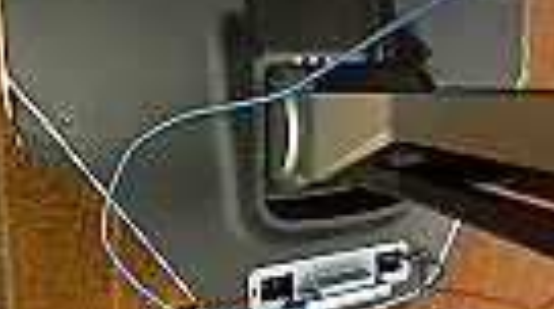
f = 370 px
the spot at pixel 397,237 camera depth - 48 centimetres.
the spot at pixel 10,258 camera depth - 60 centimetres.
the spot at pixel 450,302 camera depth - 105 centimetres.
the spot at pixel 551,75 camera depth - 104 centimetres.
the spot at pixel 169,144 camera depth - 35 centimetres.
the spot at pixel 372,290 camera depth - 42 centimetres.
